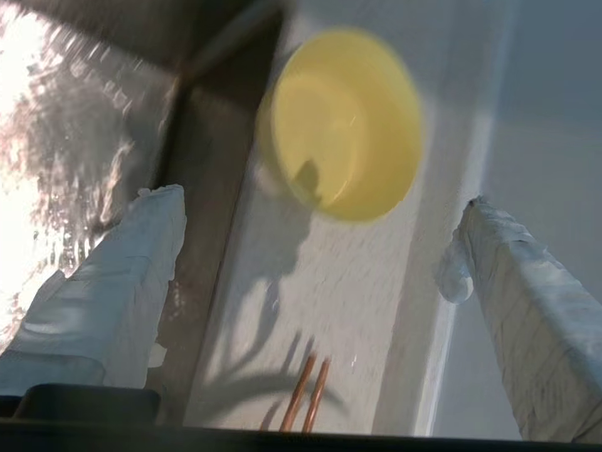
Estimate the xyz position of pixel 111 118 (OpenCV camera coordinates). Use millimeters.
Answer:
(-209, -118, 436)

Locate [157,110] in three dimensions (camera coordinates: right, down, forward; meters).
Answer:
(-0.166, -0.133, 0.461)

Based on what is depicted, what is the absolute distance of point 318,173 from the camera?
30.3 centimetres

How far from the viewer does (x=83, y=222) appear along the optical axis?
0.420m

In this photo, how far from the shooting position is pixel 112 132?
436 mm

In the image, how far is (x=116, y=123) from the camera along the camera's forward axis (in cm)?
43.9

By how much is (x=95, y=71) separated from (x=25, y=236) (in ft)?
0.625

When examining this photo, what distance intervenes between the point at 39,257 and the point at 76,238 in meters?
0.039

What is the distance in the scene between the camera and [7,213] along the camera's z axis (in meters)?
0.386

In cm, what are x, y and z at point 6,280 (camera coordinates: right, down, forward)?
(-29.2, 5.4, 38.5)

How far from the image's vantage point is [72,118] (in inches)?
16.42

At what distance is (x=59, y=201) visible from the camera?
1.342 feet

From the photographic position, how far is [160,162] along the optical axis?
1.515 ft

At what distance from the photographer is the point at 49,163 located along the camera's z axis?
1.329 ft

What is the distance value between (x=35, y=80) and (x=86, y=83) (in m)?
0.047
